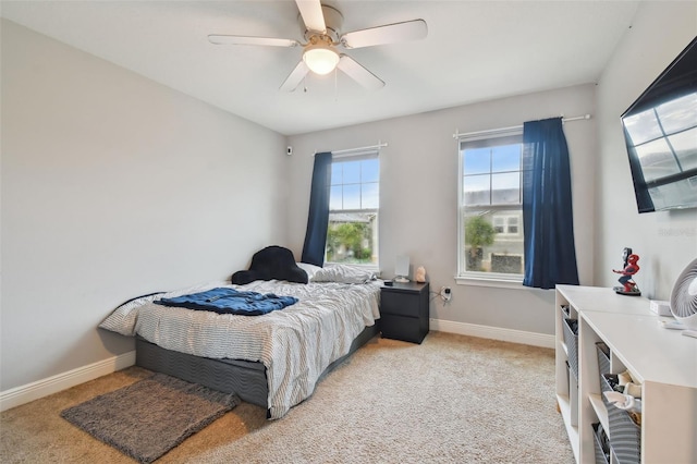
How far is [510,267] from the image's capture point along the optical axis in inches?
123

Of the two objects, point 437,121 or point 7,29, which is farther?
point 437,121

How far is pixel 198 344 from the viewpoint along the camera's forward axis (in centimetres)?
210

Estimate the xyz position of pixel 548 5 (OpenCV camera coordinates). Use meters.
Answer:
(1.21, -1.37, 1.81)

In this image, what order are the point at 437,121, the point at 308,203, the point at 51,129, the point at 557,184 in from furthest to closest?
the point at 308,203
the point at 437,121
the point at 557,184
the point at 51,129

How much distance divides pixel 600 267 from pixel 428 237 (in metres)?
1.53

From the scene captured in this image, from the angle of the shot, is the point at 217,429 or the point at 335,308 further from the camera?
the point at 335,308

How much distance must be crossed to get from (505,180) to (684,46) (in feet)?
5.97

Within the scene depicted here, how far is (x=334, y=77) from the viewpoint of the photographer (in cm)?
266

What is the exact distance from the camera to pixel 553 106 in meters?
2.87

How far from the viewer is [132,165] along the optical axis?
102 inches

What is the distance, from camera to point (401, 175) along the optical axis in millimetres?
3574

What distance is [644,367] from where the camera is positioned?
812 mm

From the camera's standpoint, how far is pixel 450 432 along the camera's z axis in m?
1.71

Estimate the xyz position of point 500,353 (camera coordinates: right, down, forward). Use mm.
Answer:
(1409, 1126, 2766)

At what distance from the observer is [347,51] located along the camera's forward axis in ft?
7.55

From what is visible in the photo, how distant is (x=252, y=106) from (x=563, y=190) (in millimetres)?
3266

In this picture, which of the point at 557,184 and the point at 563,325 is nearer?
the point at 563,325

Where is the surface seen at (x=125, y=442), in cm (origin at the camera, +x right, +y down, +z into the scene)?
(-120, 113, 161)

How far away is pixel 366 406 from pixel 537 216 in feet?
7.59

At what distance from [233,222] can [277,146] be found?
1.32 meters

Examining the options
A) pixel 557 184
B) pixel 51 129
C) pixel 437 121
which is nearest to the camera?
pixel 51 129

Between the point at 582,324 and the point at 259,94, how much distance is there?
313 cm
